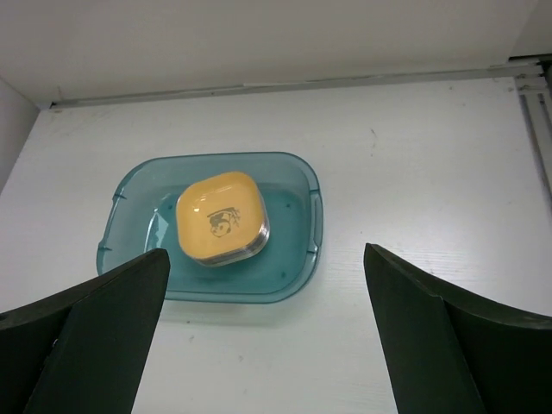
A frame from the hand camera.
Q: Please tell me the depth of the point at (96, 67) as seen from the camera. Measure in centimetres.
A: About 76.1 centimetres from the camera.
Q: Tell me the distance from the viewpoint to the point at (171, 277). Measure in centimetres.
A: Somewhere near 60.2 centimetres.
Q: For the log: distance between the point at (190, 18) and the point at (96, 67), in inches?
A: 11.1 inches
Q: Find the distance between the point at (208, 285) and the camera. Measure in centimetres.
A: I'd say 58.1 centimetres.
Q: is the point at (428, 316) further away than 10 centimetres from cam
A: no
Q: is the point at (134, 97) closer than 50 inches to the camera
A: yes
